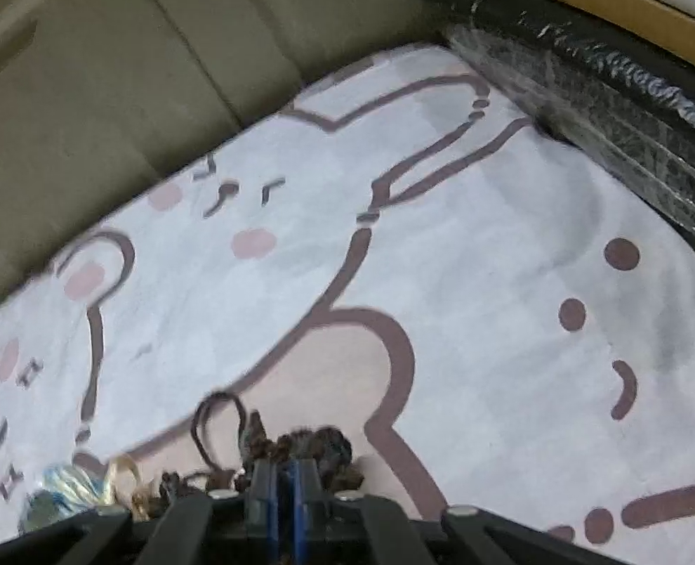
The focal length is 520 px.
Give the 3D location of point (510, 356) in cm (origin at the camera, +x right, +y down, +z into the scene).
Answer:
(7.4, 3.2, 22.6)

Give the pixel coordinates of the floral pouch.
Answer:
[60, 488]

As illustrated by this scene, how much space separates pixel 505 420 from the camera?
20.8cm

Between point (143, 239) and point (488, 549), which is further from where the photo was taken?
point (143, 239)

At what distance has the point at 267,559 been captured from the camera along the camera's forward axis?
0.091 meters

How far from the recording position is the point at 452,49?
407mm

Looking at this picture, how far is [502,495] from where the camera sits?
18.8 centimetres

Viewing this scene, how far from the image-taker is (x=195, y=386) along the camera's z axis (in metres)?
0.284

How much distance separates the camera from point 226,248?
1.173 feet

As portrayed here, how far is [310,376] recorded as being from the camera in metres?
0.259

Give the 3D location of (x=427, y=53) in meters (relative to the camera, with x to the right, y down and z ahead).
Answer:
(0.073, -0.200, 0.423)

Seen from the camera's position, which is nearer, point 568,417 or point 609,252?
point 568,417

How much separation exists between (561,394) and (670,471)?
0.192ft

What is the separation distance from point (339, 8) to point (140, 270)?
284 mm

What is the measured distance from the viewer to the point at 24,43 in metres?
0.345

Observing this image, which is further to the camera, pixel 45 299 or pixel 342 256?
pixel 45 299

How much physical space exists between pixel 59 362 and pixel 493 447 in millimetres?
320

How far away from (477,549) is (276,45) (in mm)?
443
